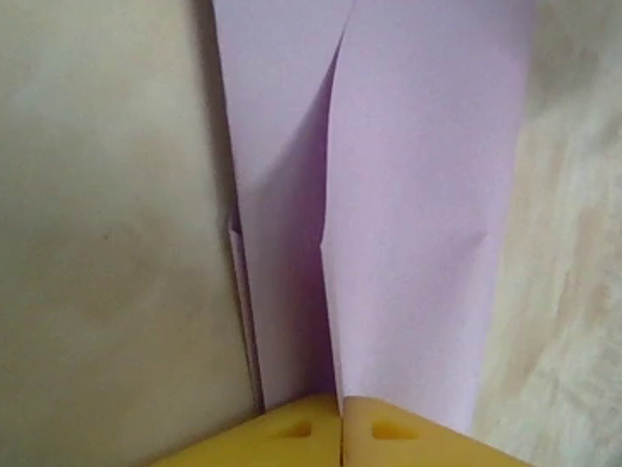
Operator: Guess how far pixel [515, 175] is from the lens. No need to be exact.
Robot: About 14 cm.
Operator: Taking depth into account, what's the distance between pixel [262, 208] and pixel [592, 250]? No need to be exact.
Robot: About 16 cm.
Operator: how far is pixel [254, 211] from pixel [607, 316] in real life
No need to be exact.
Robot: About 21 cm.
Operator: Could you estimate how far pixel [520, 281] is from the camera? No need to be exact.
Robot: About 16 cm.
Operator: Distance from pixel [520, 281] to pixel [515, 175]? No need to be exact.
Robot: About 3 cm.
Operator: what is distance of pixel [592, 250] to the camera
No need to be exact.
Robot: About 21 cm.
Operator: Pixel [158, 311] further away than pixel [607, 316]?
Robot: No.
